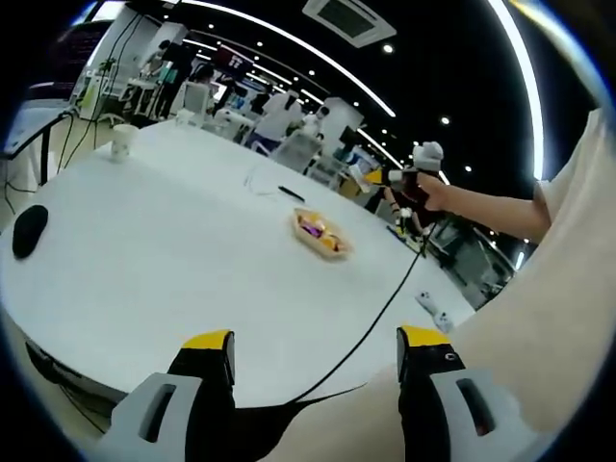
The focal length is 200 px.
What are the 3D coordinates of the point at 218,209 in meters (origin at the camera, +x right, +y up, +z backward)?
(-0.215, 0.061, -0.429)

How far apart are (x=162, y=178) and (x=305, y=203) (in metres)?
0.555

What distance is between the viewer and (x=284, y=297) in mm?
335

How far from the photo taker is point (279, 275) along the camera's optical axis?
0.377 meters

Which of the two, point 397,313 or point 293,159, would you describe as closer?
point 397,313

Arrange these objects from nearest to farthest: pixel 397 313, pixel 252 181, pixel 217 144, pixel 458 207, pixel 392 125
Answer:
pixel 458 207 → pixel 397 313 → pixel 252 181 → pixel 217 144 → pixel 392 125

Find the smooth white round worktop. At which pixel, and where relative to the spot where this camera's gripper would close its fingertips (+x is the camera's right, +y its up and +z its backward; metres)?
(173,279), offset (-0.188, -0.010, -0.106)

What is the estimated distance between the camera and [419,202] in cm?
43.9

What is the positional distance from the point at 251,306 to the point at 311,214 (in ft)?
1.425

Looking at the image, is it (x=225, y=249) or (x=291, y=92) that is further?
(x=291, y=92)

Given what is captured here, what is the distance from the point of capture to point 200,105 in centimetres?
144.3

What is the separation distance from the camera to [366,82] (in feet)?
10.526

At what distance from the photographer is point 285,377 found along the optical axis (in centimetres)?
21.3

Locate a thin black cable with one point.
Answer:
(372, 325)

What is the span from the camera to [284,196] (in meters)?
0.739

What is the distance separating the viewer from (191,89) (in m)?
1.285

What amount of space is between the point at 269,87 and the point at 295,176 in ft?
16.699

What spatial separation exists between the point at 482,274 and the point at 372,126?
4988 millimetres

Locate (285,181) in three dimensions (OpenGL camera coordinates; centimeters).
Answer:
(-12.5, 25.5, -92.7)
